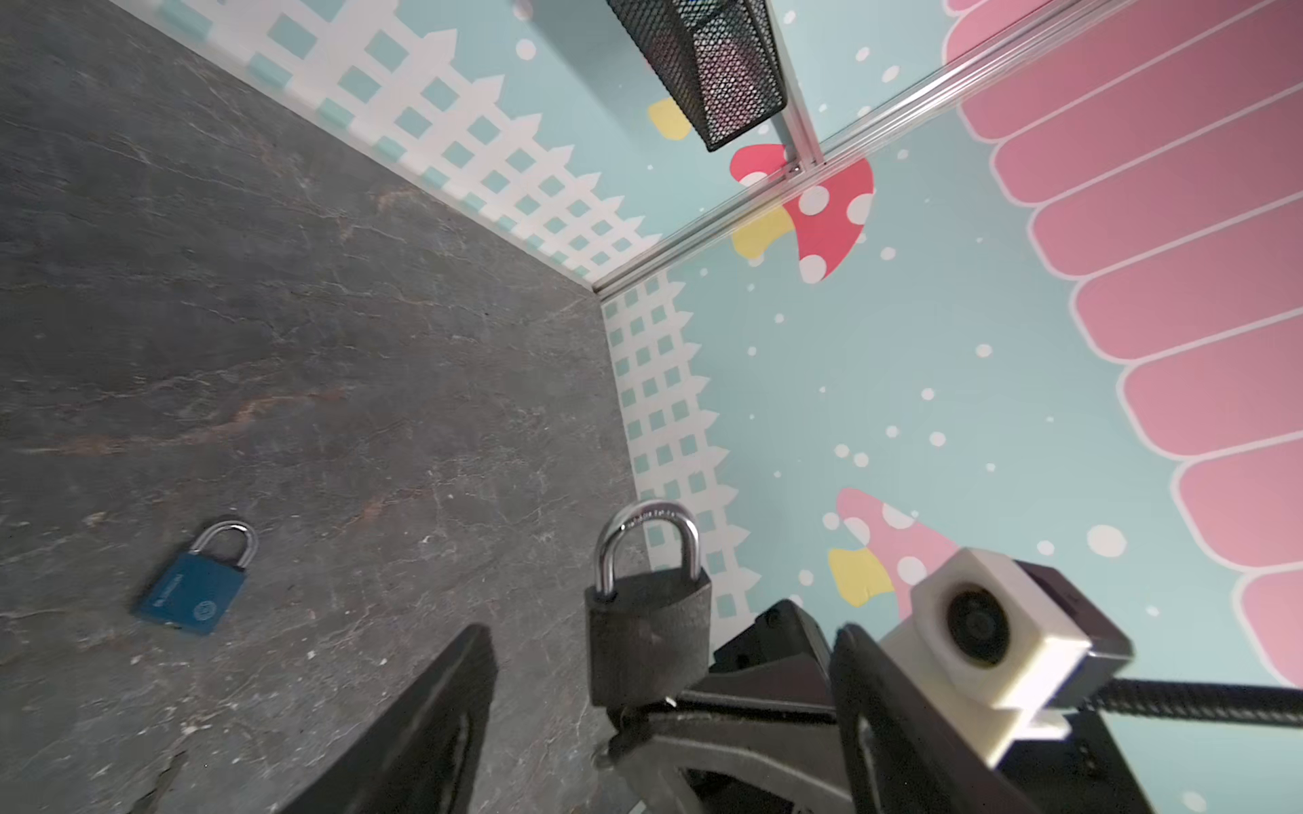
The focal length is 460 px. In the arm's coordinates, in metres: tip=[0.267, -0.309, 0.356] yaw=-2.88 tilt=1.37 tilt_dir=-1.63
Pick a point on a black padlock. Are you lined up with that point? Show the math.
Black padlock: at (649, 634)
Spot straight below the gripper: (82, 768)
Error right in the image ~ 0.009 m
Error up in the image ~ 0.007 m
Image right, in the arm's axes = (cos(yaw), sin(yaw)) = (cos(-2.88), sin(-2.88)) = (-0.966, -0.259)
Image up, in the arm's axes = (-sin(yaw), cos(yaw)) = (0.259, -0.966)
Move = error right * image right + error up * image up = 0.009 * (-0.966, -0.259) + 0.007 * (0.259, -0.966) = (-0.007, -0.009) m
Goal = tip + move = (0.267, -0.309) + (-0.007, -0.009) = (0.260, -0.318) m
Length of the move = sqrt((-0.007)**2 + (-0.009)**2) = 0.011 m
Lined up (within 0.02 m)? 0.011 < 0.02, so yes
